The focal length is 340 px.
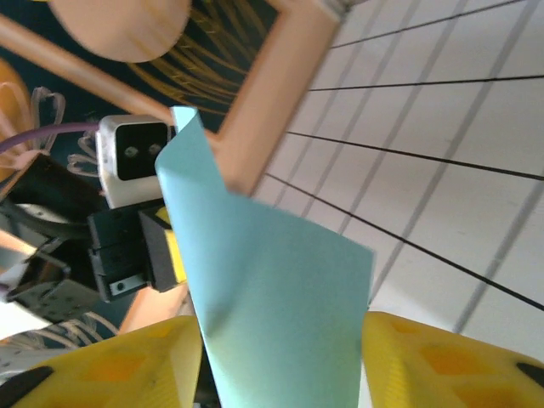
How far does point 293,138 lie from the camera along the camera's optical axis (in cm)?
69.0

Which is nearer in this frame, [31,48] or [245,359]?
[245,359]

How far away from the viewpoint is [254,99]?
30.21 inches

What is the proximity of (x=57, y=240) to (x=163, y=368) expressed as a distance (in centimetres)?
27.6

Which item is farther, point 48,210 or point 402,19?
point 402,19

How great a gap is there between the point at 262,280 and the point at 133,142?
177mm

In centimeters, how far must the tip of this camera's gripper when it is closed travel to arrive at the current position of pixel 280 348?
0.7

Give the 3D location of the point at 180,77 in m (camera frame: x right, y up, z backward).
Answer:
(-0.189, 0.270, -0.695)

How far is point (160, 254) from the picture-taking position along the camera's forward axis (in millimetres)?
219

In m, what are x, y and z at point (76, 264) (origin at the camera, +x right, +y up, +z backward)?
(-0.181, -0.053, -0.309)

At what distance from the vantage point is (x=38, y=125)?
0.62 m

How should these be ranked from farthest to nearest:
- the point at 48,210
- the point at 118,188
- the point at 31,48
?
the point at 31,48
the point at 48,210
the point at 118,188

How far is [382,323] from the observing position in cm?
8.1

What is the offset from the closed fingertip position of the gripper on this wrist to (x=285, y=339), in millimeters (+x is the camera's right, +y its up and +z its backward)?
(2, -3, -3)

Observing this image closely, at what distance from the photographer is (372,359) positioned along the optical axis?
83 mm

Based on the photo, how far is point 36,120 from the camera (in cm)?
61.8

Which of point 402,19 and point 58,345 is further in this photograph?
point 58,345

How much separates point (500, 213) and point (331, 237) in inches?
11.20

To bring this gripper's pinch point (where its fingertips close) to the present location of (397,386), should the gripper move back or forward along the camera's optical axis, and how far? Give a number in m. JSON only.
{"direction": "back", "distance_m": 0.026}

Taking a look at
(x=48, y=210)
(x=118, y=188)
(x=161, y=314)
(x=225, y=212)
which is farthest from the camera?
(x=161, y=314)

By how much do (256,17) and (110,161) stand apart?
62.6 cm

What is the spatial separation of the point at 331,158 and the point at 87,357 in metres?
0.52

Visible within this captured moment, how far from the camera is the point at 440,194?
36.2 centimetres

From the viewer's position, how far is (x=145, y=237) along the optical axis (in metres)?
0.23

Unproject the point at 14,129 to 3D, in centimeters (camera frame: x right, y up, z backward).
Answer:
(-47.1, 14.3, -60.8)

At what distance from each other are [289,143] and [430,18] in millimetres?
322

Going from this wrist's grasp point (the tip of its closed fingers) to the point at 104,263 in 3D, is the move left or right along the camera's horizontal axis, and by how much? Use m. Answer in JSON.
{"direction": "left", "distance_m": 0.117}
